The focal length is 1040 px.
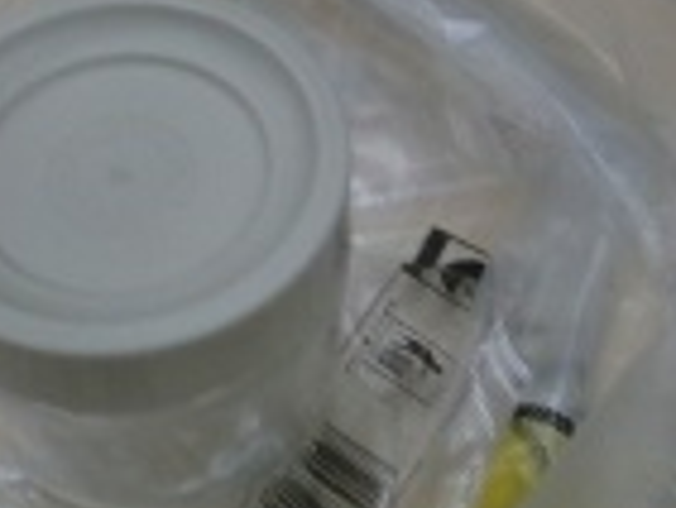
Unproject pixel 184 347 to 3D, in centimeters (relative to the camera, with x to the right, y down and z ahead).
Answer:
(-2.3, 1.4, 15.6)

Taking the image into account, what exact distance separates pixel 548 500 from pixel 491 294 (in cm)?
5.4

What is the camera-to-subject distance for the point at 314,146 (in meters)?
0.175

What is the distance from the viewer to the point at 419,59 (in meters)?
0.291

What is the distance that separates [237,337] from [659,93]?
188mm

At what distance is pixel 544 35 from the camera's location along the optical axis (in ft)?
0.949

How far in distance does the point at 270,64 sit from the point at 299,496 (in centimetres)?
9.8

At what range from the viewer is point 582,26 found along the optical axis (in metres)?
0.299

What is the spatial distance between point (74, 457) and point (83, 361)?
1.61 inches

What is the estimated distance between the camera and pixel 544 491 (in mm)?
234

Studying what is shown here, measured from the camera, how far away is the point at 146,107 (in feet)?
0.601

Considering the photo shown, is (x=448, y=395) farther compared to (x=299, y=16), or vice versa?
(x=299, y=16)

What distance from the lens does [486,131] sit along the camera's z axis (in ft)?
0.933

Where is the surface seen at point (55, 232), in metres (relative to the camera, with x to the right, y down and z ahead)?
(-0.047, -0.004, 0.168)

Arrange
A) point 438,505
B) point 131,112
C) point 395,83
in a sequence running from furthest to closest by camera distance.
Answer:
point 395,83
point 438,505
point 131,112

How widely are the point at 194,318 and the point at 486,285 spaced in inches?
4.76

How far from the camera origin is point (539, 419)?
0.803ft

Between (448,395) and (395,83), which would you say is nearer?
(448,395)

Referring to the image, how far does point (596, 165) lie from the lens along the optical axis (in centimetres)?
28.6

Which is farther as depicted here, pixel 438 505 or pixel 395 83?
pixel 395 83

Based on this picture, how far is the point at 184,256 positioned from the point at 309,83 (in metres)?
0.039

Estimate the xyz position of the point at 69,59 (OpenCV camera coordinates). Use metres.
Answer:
(-0.049, -0.035, 0.186)

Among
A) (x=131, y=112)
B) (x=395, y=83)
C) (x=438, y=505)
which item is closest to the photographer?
(x=131, y=112)
